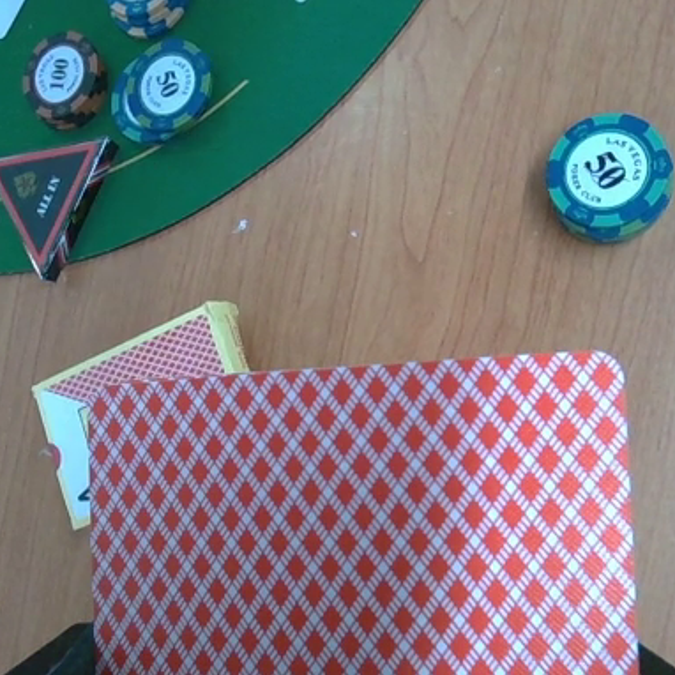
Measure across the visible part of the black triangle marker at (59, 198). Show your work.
Physical span ≈ 4.6 cm
Edge pixels: (50, 148), (69, 250)
Span in pixels = sqrt((69 - 50)^2 + (250 - 148)^2) = 104 px
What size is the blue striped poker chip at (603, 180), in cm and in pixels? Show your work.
Physical span ≈ 4.1 cm
Edge pixels: (553, 206), (668, 148)
Span in pixels = sqrt((668 - 553)^2 + (206 - 148)^2) = 129 px
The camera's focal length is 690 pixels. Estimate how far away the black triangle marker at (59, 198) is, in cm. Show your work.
Depth = focal length * physical span / span in pixels = 690 * 4.6 / 104 = 30.5 cm
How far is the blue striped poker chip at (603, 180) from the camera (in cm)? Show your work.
Depth = focal length * physical span / span in pixels = 690 * 4.1 / 129 = 21.9 cm
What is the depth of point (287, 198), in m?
0.286
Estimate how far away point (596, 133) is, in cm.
23.7
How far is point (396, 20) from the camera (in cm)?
27.5
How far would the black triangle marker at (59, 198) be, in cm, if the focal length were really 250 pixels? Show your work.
Depth = focal length * physical span / span in pixels = 250 * 4.6 / 104 = 11.1 cm
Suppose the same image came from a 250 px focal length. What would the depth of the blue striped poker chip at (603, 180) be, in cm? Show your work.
Depth = focal length * physical span / span in pixels = 250 * 4.1 / 129 = 7.9 cm
